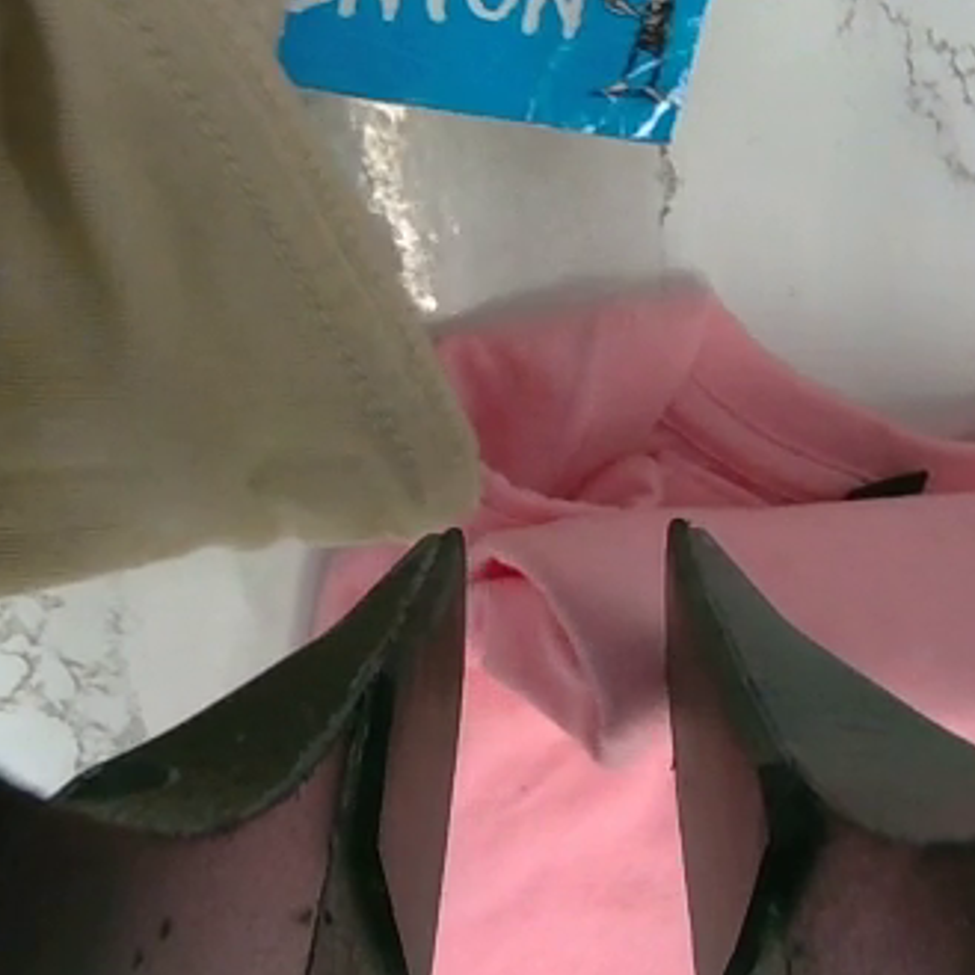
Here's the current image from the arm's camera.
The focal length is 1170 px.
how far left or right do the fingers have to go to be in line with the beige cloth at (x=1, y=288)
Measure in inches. 2.3 in left
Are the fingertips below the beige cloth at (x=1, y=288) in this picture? yes
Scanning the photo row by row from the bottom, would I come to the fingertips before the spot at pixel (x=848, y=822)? no
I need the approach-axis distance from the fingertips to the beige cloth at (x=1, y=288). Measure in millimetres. approx. 5 mm
